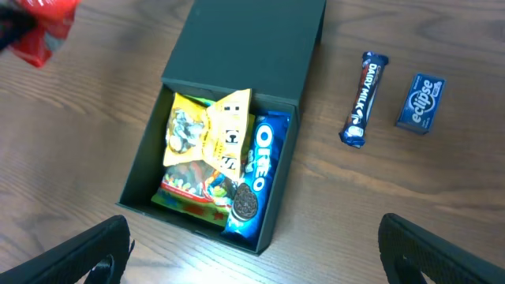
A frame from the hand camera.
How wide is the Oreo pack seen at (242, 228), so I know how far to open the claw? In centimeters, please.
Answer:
I'd say 3.7 centimeters.
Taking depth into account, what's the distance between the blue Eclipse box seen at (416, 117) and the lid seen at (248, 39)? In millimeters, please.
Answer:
About 248 millimeters.
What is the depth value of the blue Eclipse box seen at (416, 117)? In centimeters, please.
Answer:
Depth: 33.3 centimeters.
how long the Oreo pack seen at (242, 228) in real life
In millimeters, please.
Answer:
Roughly 170 millimeters.
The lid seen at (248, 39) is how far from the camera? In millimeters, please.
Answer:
The camera is 356 millimeters from the lid seen at (248, 39).
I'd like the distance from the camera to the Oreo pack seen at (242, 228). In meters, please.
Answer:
The Oreo pack seen at (242, 228) sits about 0.313 meters away.
